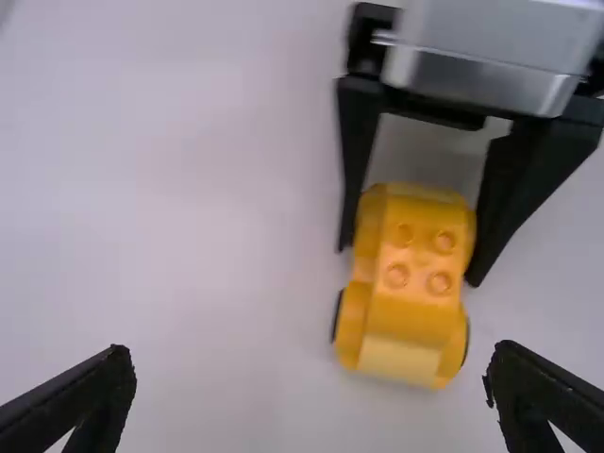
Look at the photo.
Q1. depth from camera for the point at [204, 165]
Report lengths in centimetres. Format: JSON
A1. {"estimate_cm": 24.9}

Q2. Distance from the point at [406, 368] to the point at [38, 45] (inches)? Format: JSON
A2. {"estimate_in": 15.6}

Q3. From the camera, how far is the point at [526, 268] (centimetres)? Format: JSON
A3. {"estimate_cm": 19.2}

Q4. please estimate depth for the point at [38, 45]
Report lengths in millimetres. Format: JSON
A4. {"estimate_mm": 325}

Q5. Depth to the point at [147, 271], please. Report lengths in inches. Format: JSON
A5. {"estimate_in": 9.1}

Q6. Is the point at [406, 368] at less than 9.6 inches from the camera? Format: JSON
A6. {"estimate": true}

